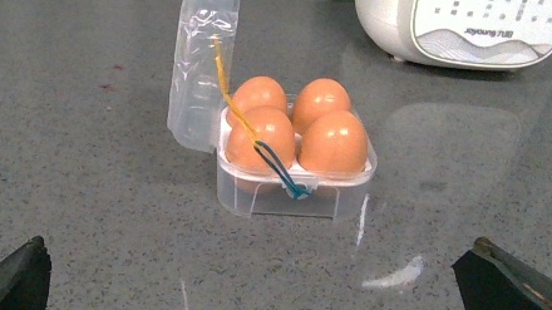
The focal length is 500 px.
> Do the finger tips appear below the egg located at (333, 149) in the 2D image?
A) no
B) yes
B) yes
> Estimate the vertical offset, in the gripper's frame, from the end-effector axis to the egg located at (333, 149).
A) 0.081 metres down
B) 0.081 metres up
A) 0.081 metres down
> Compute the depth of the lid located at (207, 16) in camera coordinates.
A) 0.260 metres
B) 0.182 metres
A) 0.260 metres
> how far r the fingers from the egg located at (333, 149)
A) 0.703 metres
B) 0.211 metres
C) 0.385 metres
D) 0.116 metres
B) 0.211 metres
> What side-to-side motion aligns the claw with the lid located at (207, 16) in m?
0.009 metres left
